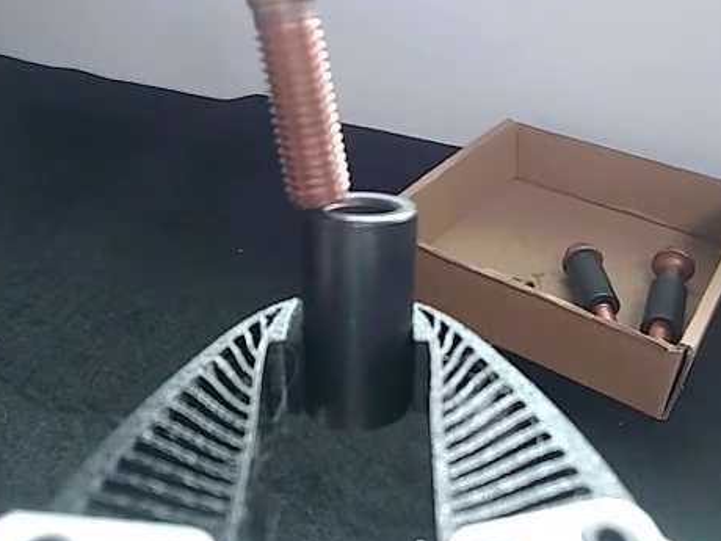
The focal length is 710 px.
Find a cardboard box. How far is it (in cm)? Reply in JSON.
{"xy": [525, 193], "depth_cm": 45.0}
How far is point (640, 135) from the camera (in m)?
0.456
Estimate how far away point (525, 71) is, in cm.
46.5
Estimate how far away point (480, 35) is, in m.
0.466
